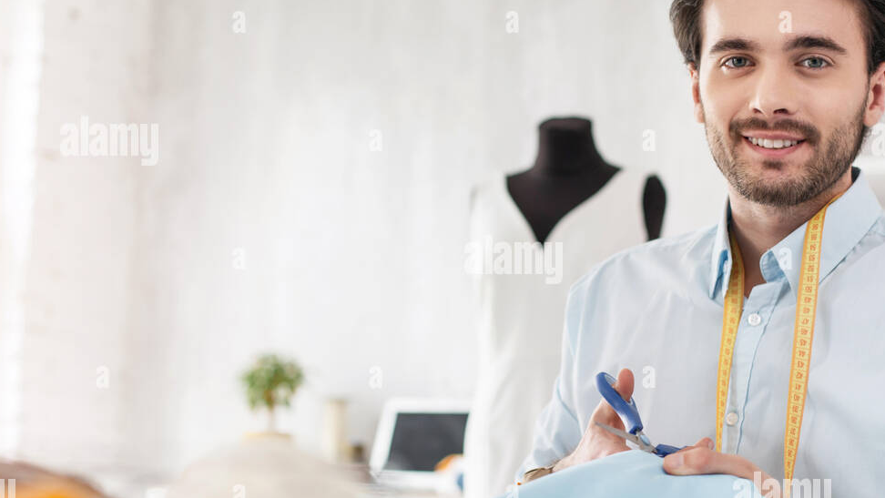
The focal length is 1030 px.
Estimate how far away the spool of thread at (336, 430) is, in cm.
372.7
